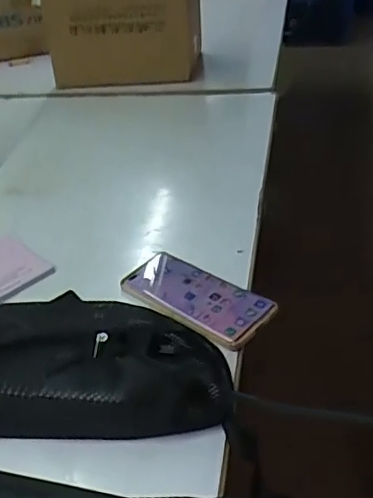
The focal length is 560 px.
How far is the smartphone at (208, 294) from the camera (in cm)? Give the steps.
Edge pixels: (131, 271), (258, 328)
Physical span parallel to the image plane ≈ 15.1 cm
Apparent span = sqrt((258 - 131)^2 + (328 - 271)^2) = 139 px
Distance = focal length * physical span / apparent span = 560 * 15.1 / 139 = 60.8 cm
